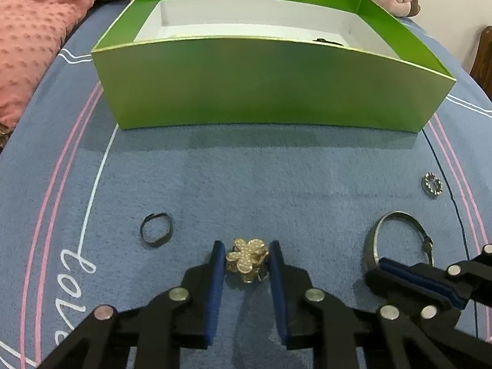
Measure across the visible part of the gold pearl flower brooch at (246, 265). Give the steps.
True size ≈ 2.2 cm
Opposite edges: (246, 283), (247, 239)
Apparent size = √((247 − 246)² + (283 − 239)²) = 44 px
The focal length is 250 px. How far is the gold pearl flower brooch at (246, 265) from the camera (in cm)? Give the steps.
Distance from the camera = focal length × true size ÷ apparent size = 250 × 2.2 ÷ 44 = 12.5 cm
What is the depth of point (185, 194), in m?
0.149
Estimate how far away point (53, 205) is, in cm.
13.5
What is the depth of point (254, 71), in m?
0.140
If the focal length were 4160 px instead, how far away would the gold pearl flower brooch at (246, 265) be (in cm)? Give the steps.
Distance from the camera = focal length × true size ÷ apparent size = 4160 × 2.2 ÷ 44 = 208.0 cm
